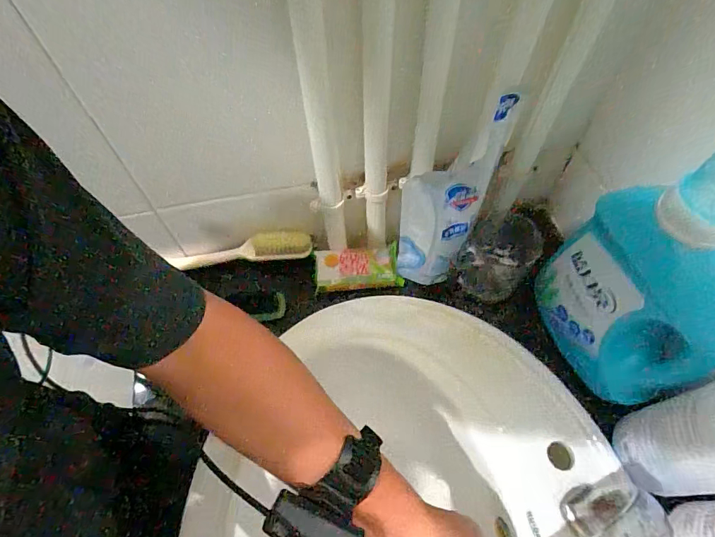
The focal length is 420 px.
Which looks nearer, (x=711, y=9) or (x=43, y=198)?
(x=43, y=198)

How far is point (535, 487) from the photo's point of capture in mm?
430

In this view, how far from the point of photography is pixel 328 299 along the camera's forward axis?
54.4 centimetres

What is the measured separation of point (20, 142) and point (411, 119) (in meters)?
0.330

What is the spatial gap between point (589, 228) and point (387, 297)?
0.777 ft

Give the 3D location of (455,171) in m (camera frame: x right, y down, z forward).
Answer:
(0.098, -0.097, 0.417)

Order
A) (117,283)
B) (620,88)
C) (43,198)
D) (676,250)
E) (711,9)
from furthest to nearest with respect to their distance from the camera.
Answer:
(620,88) > (711,9) > (676,250) > (117,283) > (43,198)

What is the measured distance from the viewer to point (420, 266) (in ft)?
1.694

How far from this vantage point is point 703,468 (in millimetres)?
343

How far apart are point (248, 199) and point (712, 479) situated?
20.81 inches

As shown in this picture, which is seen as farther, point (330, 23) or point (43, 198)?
point (330, 23)

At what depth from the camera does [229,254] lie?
554mm

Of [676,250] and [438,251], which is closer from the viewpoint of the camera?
[676,250]

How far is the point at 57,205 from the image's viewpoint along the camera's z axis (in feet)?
0.824

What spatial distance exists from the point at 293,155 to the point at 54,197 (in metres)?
0.255

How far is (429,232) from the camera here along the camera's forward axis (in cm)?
46.6

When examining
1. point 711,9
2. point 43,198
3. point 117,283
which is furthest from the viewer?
point 711,9

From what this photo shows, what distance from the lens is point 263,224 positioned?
0.542m

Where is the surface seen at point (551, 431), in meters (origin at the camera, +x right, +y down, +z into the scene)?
(0.211, 0.178, 0.453)

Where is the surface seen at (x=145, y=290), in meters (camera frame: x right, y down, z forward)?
(-0.148, 0.015, 0.291)

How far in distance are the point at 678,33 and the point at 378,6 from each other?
0.337 m

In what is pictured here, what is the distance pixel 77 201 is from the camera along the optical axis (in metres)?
0.253

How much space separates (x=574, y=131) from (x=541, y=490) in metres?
0.407
